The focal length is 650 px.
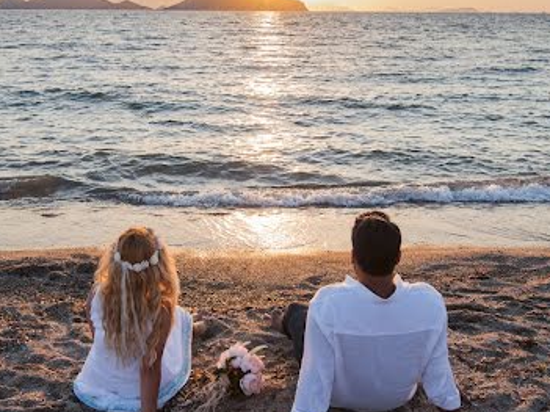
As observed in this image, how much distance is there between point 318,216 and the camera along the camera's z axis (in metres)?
10.1

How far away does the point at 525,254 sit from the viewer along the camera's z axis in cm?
814

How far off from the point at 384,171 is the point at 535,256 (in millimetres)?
5275

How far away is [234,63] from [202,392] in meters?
31.9

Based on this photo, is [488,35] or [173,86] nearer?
[173,86]

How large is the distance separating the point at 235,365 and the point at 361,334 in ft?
3.99

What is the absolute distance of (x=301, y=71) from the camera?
104ft

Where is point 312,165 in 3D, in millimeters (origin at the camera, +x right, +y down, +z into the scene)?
(746, -846, 13335)

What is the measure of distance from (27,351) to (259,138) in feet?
36.2

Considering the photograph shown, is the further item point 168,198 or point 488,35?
point 488,35

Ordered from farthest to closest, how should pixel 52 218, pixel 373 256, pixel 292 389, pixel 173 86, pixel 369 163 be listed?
pixel 173 86 → pixel 369 163 → pixel 52 218 → pixel 292 389 → pixel 373 256

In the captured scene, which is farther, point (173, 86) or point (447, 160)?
point (173, 86)

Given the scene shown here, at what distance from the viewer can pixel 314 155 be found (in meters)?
14.1

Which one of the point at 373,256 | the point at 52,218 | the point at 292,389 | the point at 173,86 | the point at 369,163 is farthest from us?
the point at 173,86

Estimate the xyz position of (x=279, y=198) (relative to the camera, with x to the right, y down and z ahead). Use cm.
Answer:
(6, -14, 1076)

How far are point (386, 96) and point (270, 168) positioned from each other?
11.7 metres

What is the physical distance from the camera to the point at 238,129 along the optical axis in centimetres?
1699

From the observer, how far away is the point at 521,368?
205 inches

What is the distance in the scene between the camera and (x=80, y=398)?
14.9 feet

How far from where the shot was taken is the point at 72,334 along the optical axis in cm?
570

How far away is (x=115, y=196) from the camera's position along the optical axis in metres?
10.8

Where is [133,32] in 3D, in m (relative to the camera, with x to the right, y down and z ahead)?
(-14.01, -17.16, 62.89)

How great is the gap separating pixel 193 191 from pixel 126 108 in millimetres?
9614
